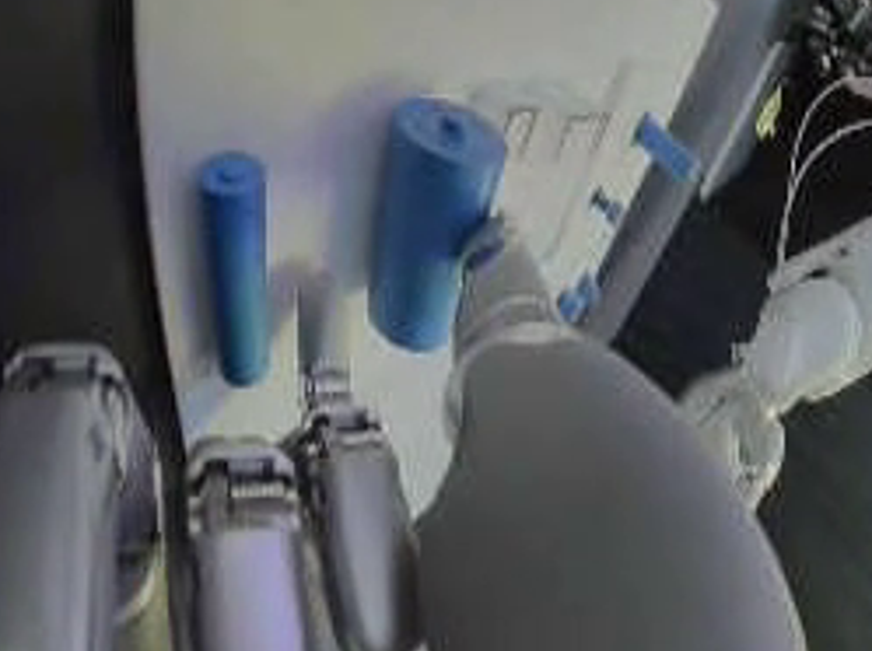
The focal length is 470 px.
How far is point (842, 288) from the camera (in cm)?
36.2
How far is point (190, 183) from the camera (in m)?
0.09
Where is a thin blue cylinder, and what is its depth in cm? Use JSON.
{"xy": [232, 264], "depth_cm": 9.4}
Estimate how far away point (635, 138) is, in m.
0.27
